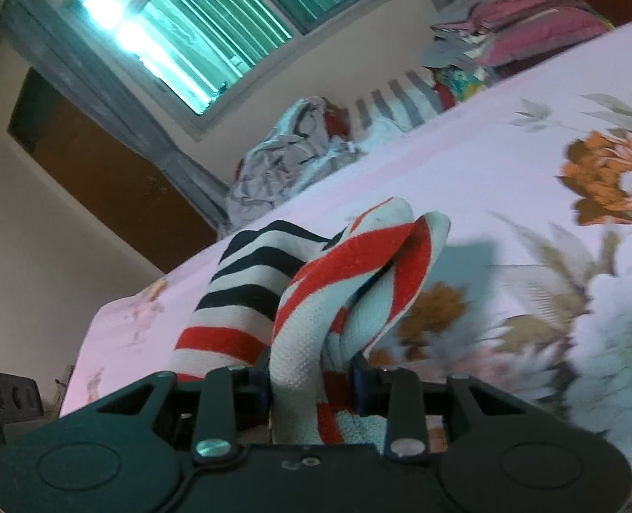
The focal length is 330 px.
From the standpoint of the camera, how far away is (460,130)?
0.347 metres

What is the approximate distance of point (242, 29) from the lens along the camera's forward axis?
172.1 cm

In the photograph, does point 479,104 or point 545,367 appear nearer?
point 545,367

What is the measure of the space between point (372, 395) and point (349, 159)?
3.166 feet

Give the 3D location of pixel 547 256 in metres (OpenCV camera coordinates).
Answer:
(0.167, -0.003, 0.195)

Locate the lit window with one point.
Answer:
(178, 43)

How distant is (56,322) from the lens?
178.1cm

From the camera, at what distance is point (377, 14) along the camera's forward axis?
1.306 m

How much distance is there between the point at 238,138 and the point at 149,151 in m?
0.562

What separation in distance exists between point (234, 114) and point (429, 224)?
1.869 meters

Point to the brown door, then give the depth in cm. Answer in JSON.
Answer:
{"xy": [99, 175], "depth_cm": 201.1}

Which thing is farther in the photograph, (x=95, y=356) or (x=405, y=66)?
(x=405, y=66)

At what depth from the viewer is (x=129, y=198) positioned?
2.133m

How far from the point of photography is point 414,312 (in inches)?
9.41

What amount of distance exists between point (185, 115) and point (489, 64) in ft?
5.670

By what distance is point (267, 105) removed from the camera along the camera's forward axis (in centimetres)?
169.0

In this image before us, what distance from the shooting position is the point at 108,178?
2018 mm

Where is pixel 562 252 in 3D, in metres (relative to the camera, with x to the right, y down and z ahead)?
(0.176, -0.006, 0.187)

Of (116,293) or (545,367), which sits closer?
(545,367)
